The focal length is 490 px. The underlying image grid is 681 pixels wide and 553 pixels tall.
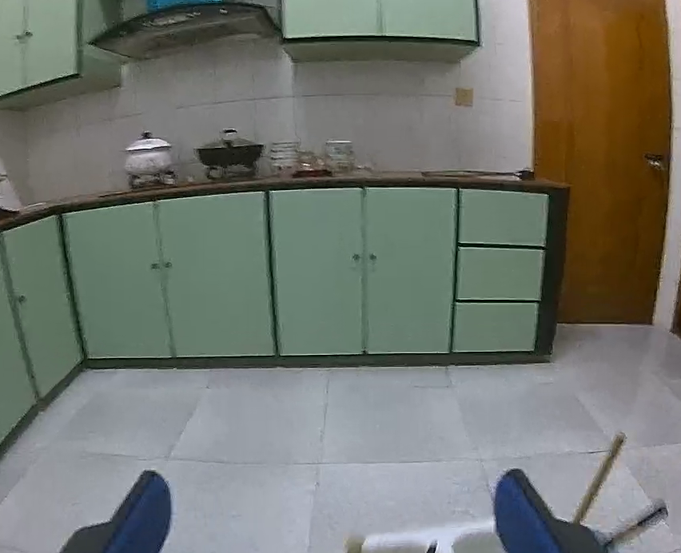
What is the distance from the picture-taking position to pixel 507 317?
1.980 meters

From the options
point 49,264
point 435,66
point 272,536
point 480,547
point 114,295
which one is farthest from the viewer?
point 435,66

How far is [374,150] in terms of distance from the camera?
235.5 cm

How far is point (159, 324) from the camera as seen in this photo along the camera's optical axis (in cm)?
203.7

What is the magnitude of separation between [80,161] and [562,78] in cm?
257.2

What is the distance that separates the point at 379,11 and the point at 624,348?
1947 mm

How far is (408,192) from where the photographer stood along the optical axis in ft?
6.119

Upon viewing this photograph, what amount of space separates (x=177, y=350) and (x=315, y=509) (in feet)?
3.713

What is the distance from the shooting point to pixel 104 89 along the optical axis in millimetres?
2275

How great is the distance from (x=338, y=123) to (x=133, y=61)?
44.58 inches

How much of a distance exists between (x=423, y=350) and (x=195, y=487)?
112.1 cm

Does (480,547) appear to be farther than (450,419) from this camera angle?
No

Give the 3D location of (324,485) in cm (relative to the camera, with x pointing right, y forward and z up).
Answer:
(-4.6, 128.8, -58.3)

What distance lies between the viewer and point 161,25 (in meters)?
1.772

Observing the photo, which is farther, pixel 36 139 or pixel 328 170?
pixel 36 139

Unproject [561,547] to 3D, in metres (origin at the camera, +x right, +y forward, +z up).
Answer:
(0.047, 0.084, -0.055)

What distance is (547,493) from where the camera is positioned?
119.9 centimetres

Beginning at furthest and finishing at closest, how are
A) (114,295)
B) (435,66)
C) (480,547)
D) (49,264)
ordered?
(435,66)
(114,295)
(49,264)
(480,547)

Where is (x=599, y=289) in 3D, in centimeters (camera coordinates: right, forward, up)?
(146.6, 251.0, -3.0)

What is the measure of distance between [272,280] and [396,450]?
34.02 inches

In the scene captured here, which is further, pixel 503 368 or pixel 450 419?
pixel 503 368

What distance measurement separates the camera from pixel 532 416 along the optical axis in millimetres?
1611

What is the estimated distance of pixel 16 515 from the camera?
1077 mm
